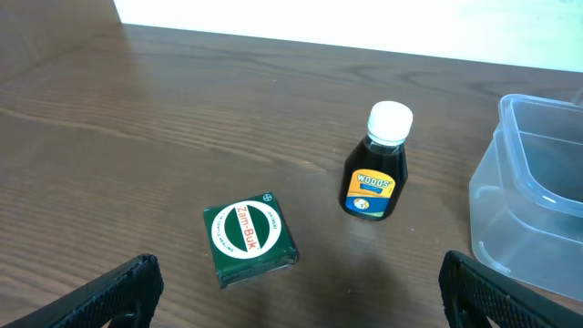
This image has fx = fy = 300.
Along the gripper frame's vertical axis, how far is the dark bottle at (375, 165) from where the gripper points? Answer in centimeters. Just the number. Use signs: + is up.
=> -3.2
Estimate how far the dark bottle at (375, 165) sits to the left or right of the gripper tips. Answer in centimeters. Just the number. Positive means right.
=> 6.6
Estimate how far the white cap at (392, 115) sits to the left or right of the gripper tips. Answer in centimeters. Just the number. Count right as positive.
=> 7.2
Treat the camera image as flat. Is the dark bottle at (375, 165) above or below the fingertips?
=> above
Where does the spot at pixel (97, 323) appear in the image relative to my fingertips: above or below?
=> below
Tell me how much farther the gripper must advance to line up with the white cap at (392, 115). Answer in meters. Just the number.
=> 0.138
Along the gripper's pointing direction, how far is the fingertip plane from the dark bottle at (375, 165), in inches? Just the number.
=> 5.6
